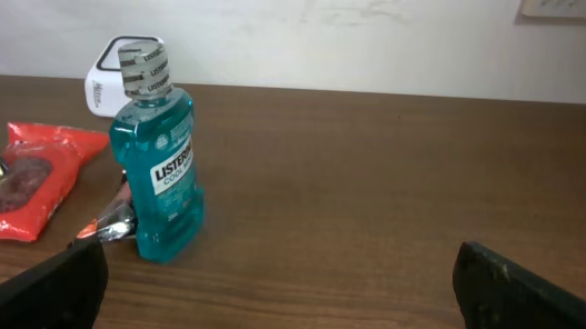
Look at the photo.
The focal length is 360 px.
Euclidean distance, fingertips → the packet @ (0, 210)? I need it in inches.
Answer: 12.7 in
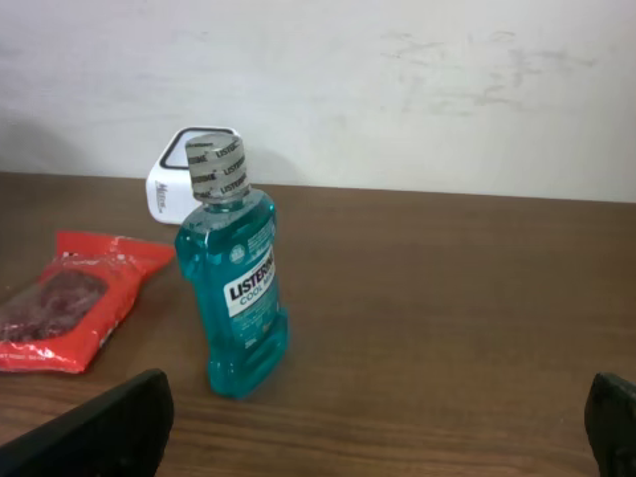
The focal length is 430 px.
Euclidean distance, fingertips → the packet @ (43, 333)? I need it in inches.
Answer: 12.7 in
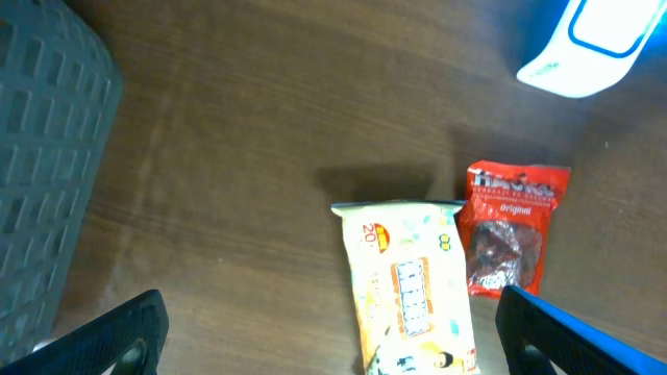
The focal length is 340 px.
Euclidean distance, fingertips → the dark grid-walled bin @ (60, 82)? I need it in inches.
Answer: 10.4 in
